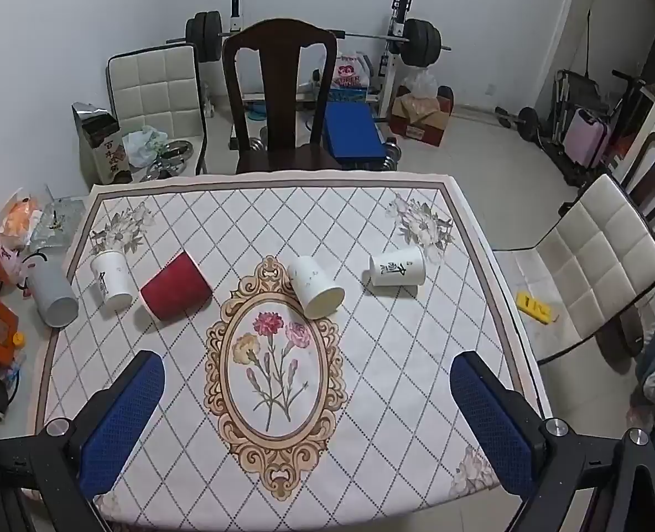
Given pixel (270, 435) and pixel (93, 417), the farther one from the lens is pixel (270, 435).
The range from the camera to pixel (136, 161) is 1119 millimeters.
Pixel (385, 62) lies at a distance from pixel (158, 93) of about 1528 millimeters.
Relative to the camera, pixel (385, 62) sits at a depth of 1986 millimeters.
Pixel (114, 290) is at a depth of 491 millimeters.
